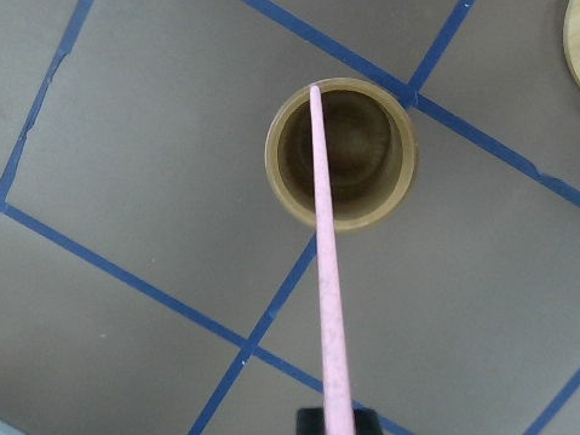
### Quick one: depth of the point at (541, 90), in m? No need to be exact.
Around 0.40 m.

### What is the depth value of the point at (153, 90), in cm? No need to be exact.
I'd say 43 cm.

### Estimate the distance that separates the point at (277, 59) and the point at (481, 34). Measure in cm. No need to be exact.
14 cm

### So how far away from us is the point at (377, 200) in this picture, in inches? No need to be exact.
I'd say 13 in.

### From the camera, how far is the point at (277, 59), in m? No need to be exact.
I'd estimate 0.41 m.

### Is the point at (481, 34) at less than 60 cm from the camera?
yes

